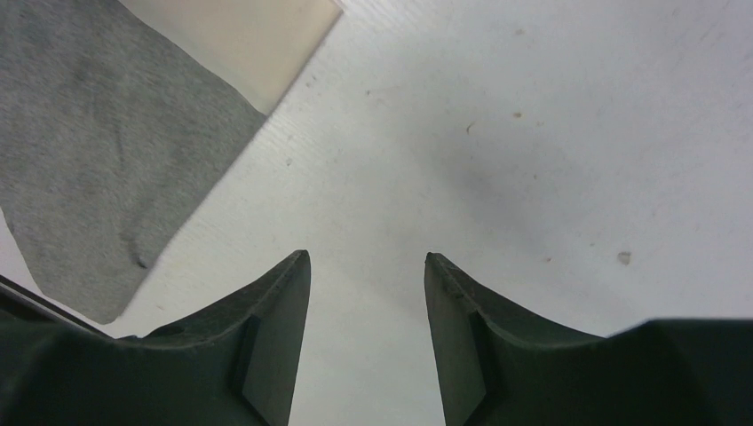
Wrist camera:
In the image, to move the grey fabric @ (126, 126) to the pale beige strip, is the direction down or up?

up

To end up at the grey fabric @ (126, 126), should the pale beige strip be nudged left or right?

left

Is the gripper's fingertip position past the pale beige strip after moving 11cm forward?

No.

